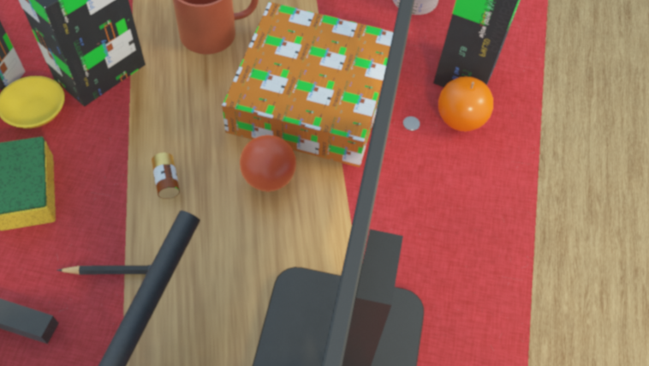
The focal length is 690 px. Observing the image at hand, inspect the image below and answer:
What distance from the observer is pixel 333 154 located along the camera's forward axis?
0.86 m

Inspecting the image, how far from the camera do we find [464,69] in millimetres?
896

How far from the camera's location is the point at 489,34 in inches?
32.81

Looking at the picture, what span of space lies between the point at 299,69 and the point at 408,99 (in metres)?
0.16

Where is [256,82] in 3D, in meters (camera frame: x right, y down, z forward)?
(-0.084, -0.123, 0.856)

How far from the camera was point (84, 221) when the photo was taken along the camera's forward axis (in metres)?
0.81

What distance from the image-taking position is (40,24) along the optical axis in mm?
797

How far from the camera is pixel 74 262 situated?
78.2 cm

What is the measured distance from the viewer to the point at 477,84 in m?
0.86

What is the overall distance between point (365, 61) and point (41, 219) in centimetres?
43.2

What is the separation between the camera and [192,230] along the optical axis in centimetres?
65.6

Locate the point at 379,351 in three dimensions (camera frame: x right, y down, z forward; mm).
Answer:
(59, 179, 733)

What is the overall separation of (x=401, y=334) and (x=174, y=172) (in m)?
0.33

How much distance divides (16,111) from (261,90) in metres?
0.31

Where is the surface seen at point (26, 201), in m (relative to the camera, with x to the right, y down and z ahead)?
(-0.330, 0.021, 0.774)

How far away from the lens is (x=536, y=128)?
0.91 m

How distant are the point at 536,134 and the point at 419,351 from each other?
1.131 feet
